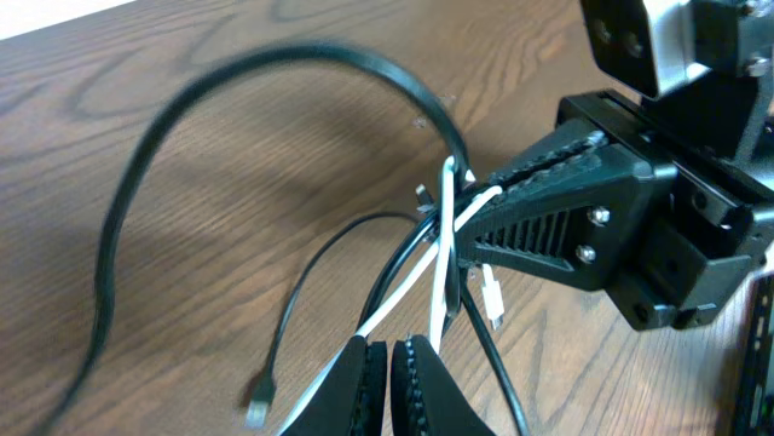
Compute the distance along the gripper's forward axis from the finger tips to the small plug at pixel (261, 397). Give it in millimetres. 121 mm
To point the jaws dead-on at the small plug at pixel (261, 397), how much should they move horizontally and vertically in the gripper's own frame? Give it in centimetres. left 9.0 cm, then down 16.3 cm
